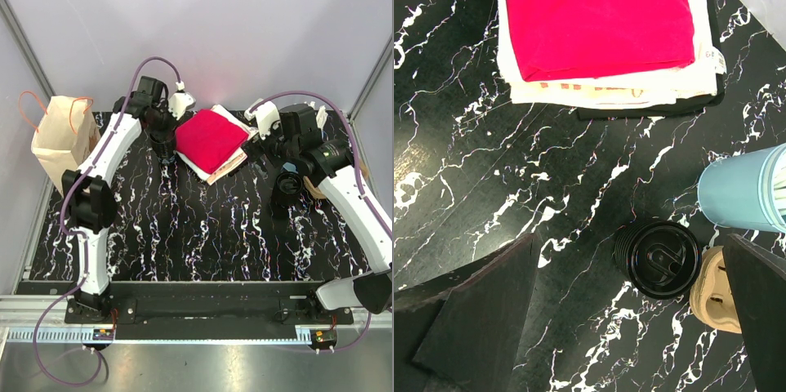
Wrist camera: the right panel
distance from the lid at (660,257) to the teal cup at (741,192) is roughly 4.9 inches
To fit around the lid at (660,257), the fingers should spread 3.4 inches.
